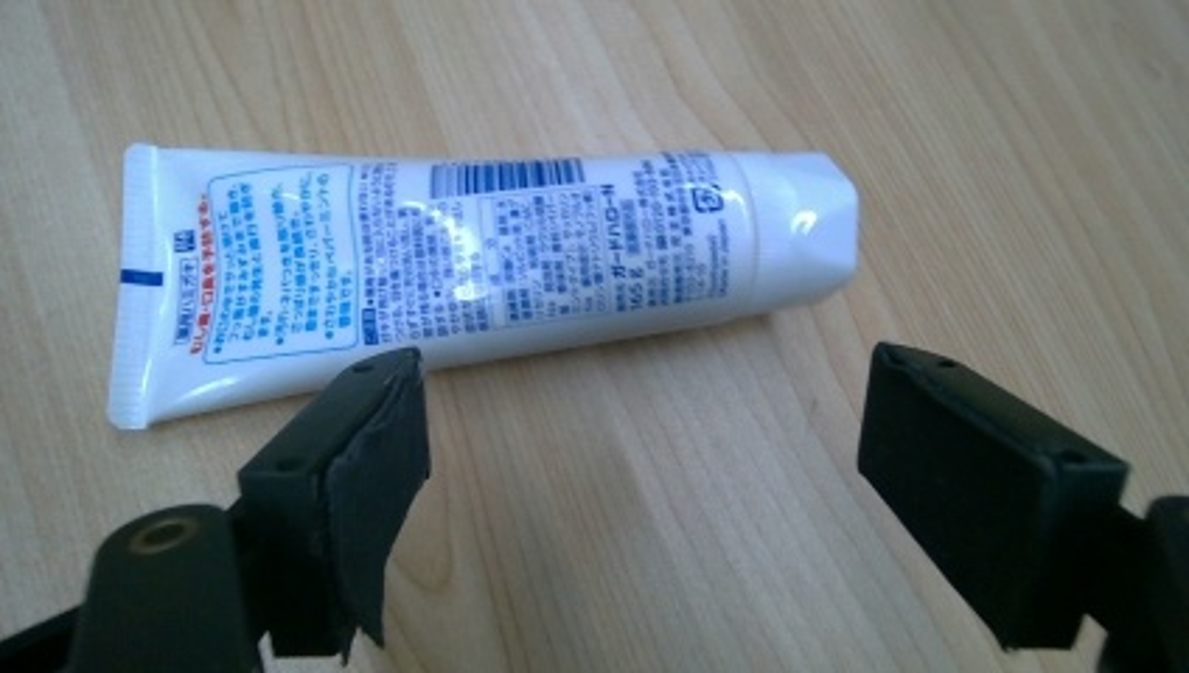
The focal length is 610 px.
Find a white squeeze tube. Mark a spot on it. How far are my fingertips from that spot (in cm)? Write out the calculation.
Where the fingertips would meet: pixel (641, 371), depth ≈ 11.2 cm
White squeeze tube: pixel (312, 262), depth ≈ 12.3 cm
Forward = object depth - fingertip depth = 12.3 - 11.2 = 1.1 cm
Right of the fingertips ≈ -6.6 cm
Down from the fingertips ≈ -2.2 cm
Total distance = √(forward² + right² + down²) = √(1.1² + (-6.6)² + (-2.2)²) = 7.0 cm
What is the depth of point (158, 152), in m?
0.130
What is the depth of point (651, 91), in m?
0.174
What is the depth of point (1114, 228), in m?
0.204
